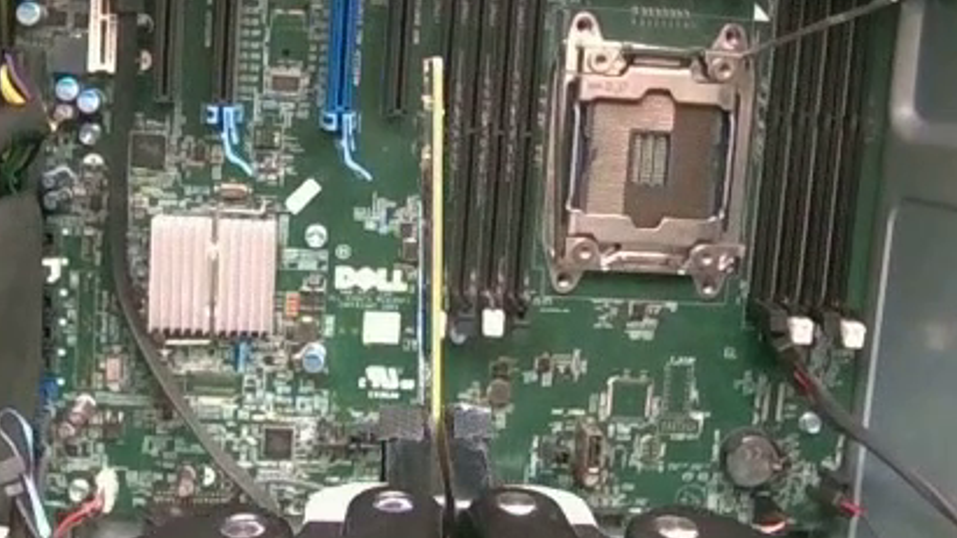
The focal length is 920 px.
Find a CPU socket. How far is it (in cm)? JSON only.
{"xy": [650, 122], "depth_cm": 33.6}
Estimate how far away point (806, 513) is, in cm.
35.7
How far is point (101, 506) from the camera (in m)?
0.334
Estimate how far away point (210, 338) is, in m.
0.334
